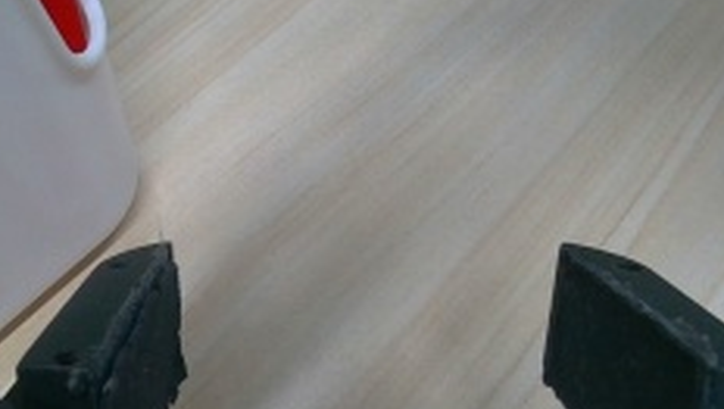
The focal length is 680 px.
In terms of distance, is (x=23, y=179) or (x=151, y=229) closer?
(x=23, y=179)

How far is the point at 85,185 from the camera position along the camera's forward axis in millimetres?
133

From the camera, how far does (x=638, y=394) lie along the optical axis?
0.265 feet

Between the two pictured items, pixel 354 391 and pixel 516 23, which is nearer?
pixel 354 391

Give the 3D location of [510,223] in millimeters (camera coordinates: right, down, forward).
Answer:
(34, 5, 161)

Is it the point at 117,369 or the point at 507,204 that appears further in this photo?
the point at 507,204

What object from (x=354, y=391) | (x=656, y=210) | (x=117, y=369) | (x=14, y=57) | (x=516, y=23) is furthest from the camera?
(x=516, y=23)

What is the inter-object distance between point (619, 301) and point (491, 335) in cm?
6.5

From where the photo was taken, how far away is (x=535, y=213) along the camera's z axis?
6.38 inches

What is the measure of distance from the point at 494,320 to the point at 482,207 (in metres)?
0.03

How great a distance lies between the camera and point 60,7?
12.2 centimetres

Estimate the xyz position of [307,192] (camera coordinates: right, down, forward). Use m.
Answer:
(-0.014, -0.003, 0.165)

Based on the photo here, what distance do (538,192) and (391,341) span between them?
0.170ft

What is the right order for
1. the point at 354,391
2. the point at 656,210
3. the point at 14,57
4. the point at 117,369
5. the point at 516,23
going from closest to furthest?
the point at 117,369 < the point at 14,57 < the point at 354,391 < the point at 656,210 < the point at 516,23

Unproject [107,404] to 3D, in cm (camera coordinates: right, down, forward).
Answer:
(-2.5, 2.0, 6.4)

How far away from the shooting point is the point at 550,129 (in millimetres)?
175

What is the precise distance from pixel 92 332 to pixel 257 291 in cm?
8.2

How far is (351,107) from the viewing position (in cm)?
17.9

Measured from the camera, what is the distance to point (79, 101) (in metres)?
0.12

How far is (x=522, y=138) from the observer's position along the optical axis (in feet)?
0.57

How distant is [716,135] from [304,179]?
101mm

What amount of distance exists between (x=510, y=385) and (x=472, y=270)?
27 millimetres

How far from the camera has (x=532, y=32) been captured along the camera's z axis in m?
0.19
